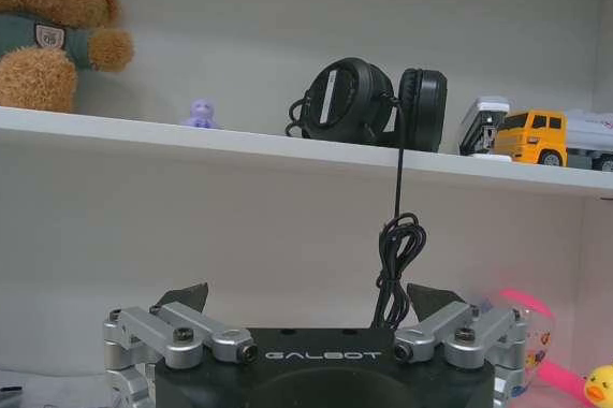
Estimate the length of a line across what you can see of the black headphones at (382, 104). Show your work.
Actual size ≈ 15.0 cm
Endpoints: (305, 95), (443, 111)
Size in the image = √((443 − 305)² + (111 − 95)²) = 139 px
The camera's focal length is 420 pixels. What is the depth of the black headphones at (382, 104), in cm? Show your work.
Distance = focal length × actual size / size in the image = 420 × 15.0 / 139 = 45.3 cm
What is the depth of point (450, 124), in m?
0.670
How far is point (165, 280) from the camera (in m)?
0.597
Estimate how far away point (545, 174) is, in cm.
43.2
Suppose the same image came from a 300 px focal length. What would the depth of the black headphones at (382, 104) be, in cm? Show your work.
Distance = focal length × actual size / size in the image = 300 × 15.0 / 139 = 32.4 cm
